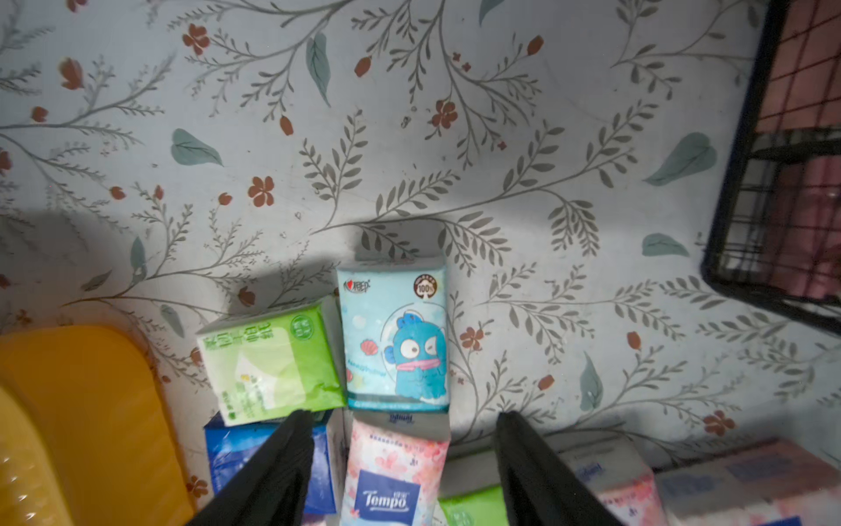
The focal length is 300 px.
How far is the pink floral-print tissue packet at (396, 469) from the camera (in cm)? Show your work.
Real size ≈ 5.2 cm
Endpoints: (347, 468), (441, 471)
Apparent size = √((441 - 347)² + (471 - 468)²) = 94 px
Distance = focal length · real size / apparent size = 300 · 5.2 / 94 = 16.6 cm
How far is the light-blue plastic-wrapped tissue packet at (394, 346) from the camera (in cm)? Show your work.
Real size ≈ 7.5 cm
Endpoints: (391, 262), (397, 411)
Apparent size = √((397 - 391)² + (411 - 262)²) = 149 px
Distance = focal length · real size / apparent size = 300 · 7.5 / 149 = 15.1 cm
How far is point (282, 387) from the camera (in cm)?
15.9
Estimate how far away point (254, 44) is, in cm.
15.8
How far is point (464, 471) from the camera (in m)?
0.174
